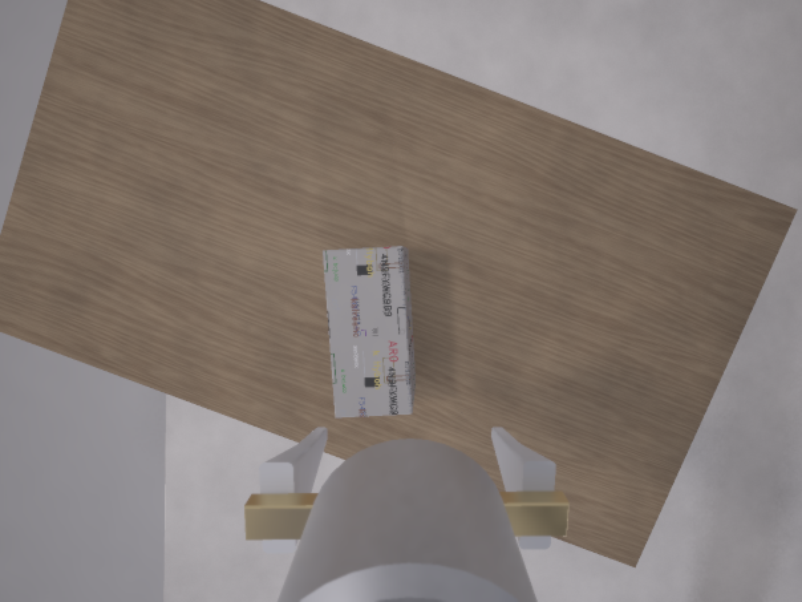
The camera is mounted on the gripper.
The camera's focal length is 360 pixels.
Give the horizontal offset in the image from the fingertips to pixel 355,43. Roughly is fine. 4 cm to the left
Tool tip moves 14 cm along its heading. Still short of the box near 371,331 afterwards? nope
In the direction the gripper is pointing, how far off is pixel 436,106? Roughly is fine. 15 cm
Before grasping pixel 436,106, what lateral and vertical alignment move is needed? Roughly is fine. 2 cm to the right, then 18 cm up
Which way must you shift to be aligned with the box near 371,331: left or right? left
